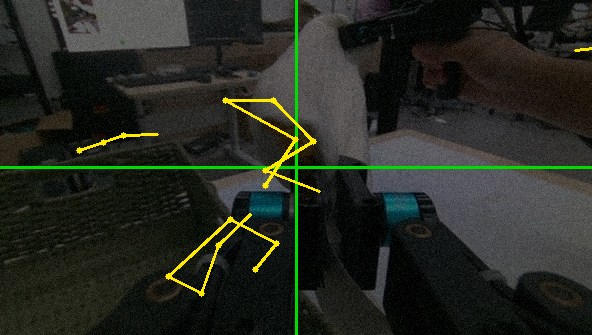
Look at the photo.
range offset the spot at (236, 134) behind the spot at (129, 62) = 0.43 m
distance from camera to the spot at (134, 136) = 2.69 m
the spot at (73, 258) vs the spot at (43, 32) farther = the spot at (43, 32)
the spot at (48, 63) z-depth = 2.47 m
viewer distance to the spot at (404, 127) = 3.05 m
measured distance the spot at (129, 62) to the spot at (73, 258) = 1.71 m
